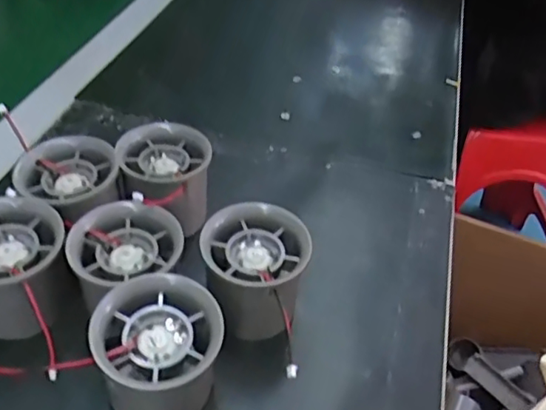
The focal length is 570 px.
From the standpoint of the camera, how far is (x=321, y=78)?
0.511 metres

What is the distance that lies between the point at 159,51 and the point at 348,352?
33.0cm

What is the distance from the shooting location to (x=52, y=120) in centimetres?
44.4

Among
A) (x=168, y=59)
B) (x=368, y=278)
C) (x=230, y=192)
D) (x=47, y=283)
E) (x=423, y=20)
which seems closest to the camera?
(x=47, y=283)

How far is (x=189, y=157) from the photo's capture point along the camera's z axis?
0.352 metres

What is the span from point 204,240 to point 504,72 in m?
0.795

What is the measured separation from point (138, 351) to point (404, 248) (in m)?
0.191

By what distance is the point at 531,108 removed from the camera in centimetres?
105.6

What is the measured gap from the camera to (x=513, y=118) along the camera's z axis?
1069 millimetres

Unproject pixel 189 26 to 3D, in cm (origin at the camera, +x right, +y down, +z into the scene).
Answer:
(-7.8, -16.7, 53.6)

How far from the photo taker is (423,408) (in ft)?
0.951

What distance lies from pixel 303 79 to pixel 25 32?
1.326 ft

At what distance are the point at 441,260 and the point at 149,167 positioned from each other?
192 millimetres

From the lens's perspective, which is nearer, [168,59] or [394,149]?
[394,149]

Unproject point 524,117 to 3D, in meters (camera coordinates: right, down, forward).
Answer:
(0.457, -0.159, 1.041)

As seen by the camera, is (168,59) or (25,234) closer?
(25,234)

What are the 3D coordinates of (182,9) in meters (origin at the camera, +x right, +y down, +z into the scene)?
(-0.086, -0.187, 0.548)

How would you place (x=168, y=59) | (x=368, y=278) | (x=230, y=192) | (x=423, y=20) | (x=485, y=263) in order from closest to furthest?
(x=368, y=278), (x=230, y=192), (x=168, y=59), (x=423, y=20), (x=485, y=263)

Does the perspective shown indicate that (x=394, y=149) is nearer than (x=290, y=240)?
No

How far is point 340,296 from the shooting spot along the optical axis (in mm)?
344

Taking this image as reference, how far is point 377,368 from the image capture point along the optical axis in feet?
1.009

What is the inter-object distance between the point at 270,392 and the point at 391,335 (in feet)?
0.247

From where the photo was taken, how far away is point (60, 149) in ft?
1.103
